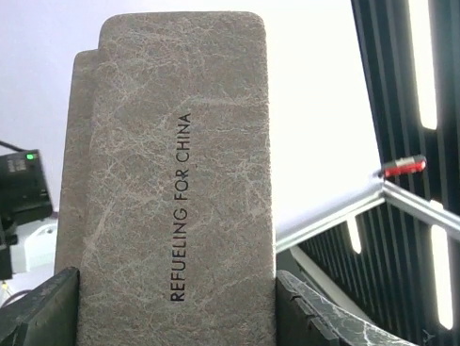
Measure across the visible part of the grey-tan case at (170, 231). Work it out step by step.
Actual size ≈ 7.6 cm
Edges: (60, 234), (272, 230)
Size in pixels = √((272 − 60)² + (234 − 230)²) = 212 px
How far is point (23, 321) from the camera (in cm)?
9.1
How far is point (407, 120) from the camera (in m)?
2.403
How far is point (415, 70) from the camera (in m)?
2.212
